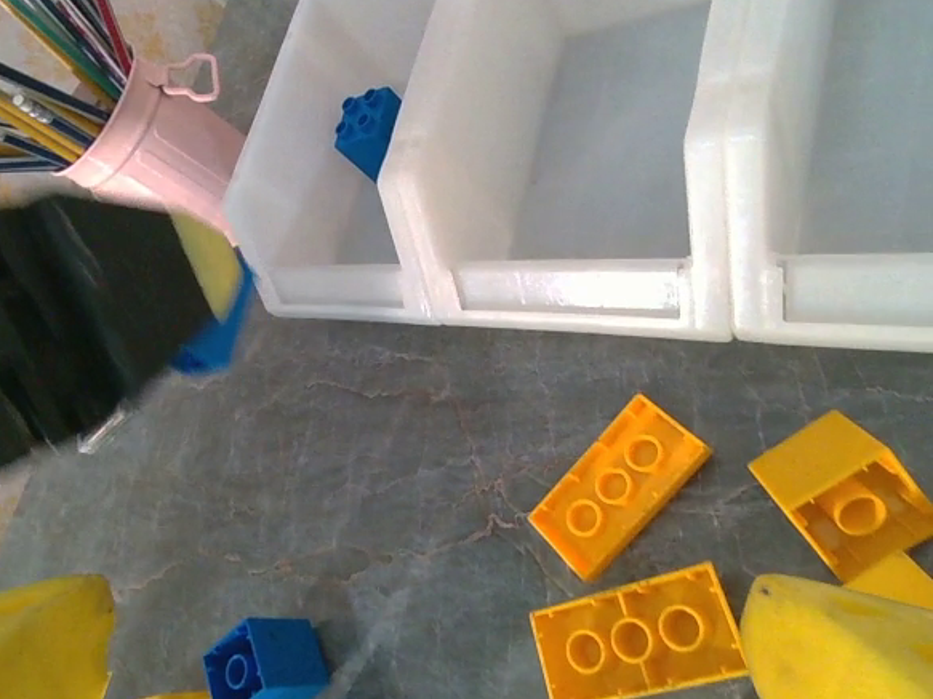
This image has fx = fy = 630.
State the lateral offset of the blue cube @ (263, 672) with respect to the gripper tips. (in cm) 6.7 cm to the left
How far forward along the gripper's pointing direction does the blue cube @ (263, 672) sit relative to the gripper's fingertips? (in cm) 10.6 cm
